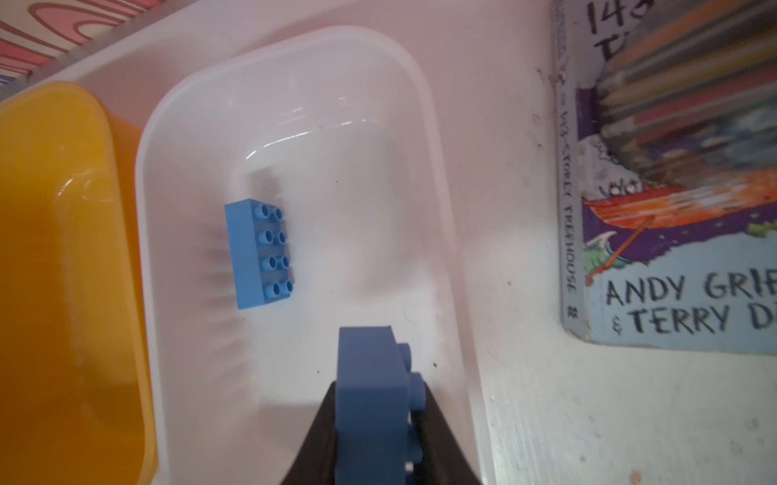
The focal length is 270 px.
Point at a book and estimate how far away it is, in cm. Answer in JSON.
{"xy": [670, 251], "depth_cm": 13.6}
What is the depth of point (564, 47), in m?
0.156
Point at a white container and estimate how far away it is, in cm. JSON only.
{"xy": [303, 127], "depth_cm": 19.0}
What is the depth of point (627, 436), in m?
0.155
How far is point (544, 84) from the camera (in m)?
0.171
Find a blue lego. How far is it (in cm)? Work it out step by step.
Pixel: (257, 238)
Edges: (252, 199), (266, 303)
Size in the image = √((266 - 252)² + (303 - 199)²) = 105 px
Real size ≈ 6.2 cm
Distance = focal length × real size / size in the image = 270 × 6.2 / 105 = 15.9 cm
